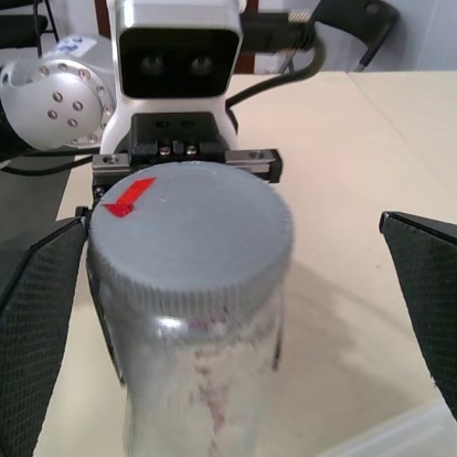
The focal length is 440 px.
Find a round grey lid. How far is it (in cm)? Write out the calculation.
Position in the image: (200, 247)
Edge pixels: (91, 240), (291, 240)
Apparent span = 291 - 91 = 200 px
Actual span ≈ 4.5 cm
Depth = focal length · actual span / apparent span = 440 · 4.5 / 200 = 9.9 cm
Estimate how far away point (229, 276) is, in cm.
8.6
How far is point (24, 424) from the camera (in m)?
0.067
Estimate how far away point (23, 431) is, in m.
0.067
